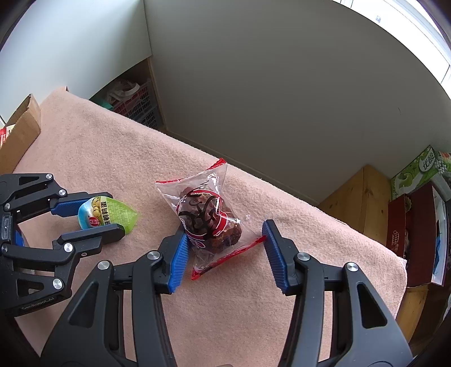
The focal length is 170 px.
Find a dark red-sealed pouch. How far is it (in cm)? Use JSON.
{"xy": [218, 235], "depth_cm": 9.5}
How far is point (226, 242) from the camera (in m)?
0.10
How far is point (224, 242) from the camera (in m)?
0.10
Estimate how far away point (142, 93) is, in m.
0.69
